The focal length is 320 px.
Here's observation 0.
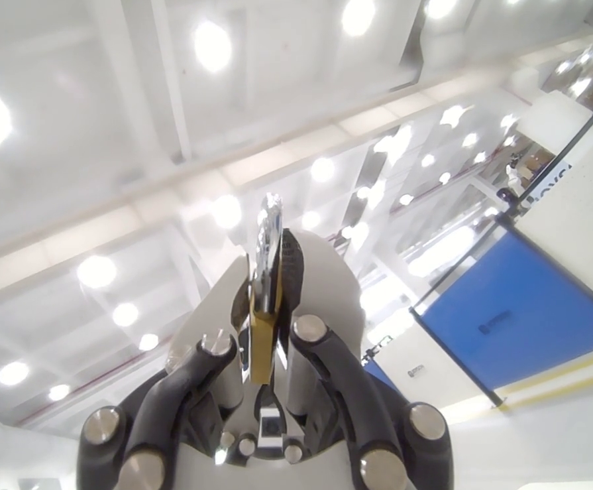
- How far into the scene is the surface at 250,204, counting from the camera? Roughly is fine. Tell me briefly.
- Somewhere near 15 feet.
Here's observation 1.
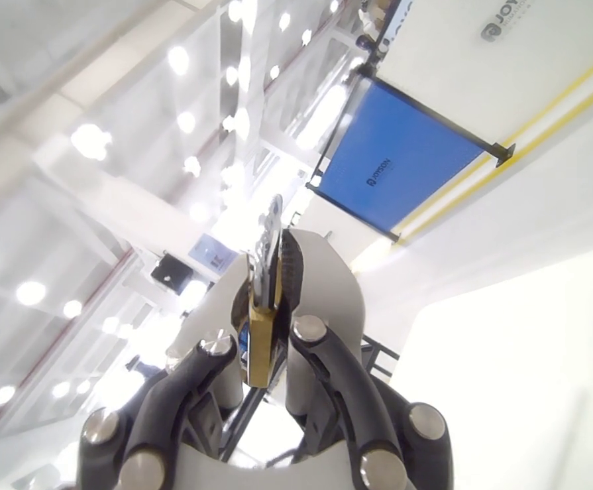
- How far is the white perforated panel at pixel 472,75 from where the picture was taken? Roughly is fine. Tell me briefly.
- It's about 7 feet away.
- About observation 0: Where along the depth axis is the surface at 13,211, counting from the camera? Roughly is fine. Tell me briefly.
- It's 9 feet away.
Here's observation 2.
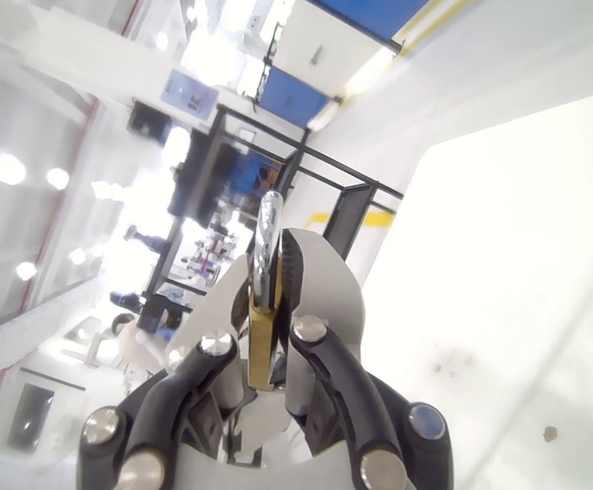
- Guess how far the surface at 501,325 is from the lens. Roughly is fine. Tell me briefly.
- About 1 foot.
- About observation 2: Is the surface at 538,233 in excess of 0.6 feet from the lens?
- Yes.
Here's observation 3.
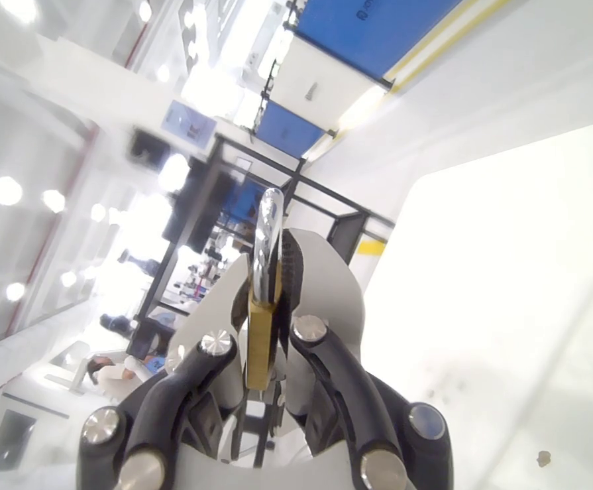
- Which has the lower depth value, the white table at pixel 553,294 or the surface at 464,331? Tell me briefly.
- The white table at pixel 553,294 is nearer.
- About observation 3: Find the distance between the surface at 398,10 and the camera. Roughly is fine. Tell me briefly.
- It's roughly 8 feet from the lens.
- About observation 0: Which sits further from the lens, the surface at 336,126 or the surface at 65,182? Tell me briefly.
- That would be the surface at 336,126.
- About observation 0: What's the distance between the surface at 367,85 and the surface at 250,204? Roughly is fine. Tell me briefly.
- About 8 feet, straight-line.
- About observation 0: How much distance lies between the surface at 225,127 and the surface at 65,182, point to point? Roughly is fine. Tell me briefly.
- That's roughly 6 feet.
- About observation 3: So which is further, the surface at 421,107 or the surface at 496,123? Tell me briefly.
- Farther: the surface at 421,107
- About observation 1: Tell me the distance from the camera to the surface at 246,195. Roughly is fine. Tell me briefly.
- I'd say 26 feet.
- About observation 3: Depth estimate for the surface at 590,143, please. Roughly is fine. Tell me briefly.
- Depth: 1 foot.
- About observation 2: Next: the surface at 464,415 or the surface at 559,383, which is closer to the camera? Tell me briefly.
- The surface at 559,383 is the nearer one.
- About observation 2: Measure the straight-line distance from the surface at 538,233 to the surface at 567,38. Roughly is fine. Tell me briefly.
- Roughly 5 feet.
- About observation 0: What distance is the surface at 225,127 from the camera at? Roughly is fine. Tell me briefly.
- It's 13 feet away.
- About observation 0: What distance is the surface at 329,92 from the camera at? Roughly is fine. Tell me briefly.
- Somewhere near 15 feet.
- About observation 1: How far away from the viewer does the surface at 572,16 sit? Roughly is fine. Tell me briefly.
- About 5 feet from the camera.
